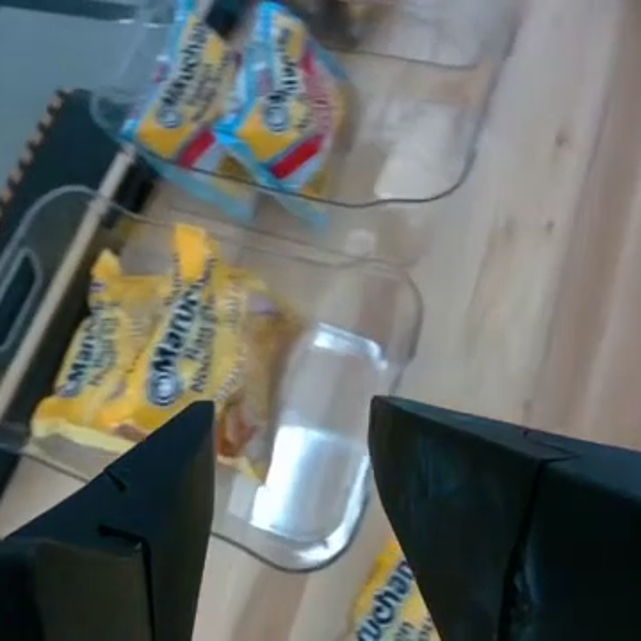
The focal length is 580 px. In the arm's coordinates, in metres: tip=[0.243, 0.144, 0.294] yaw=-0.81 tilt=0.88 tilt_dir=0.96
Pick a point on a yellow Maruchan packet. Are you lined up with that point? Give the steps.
Yellow Maruchan packet: at (392, 613)
Spot straight below the gripper: (361, 577)
Error right in the image ≈ 0.016 m
Error up in the image ≈ -0.022 m
Image right, in the arm's axes = (cos(yaw), sin(yaw)) = (cos(-0.81), sin(-0.81)) = (0.689, -0.724)
Image up, in the arm's axes = (-sin(yaw), cos(yaw)) = (0.724, 0.689)
Move = error right · image right + error up · image up = 0.016 · (0.689, -0.724) + (-0.022) · (0.724, 0.689) = (-0.005, -0.027) m
New position = tip + move = (0.243, 0.144) + (-0.005, -0.027) = (0.238, 0.117) m
Distance to move = √((-0.005)² + (-0.027)²) = 0.027 m
Lined up (within 0.02 m)? 0.027 ≥ 0.02, so no
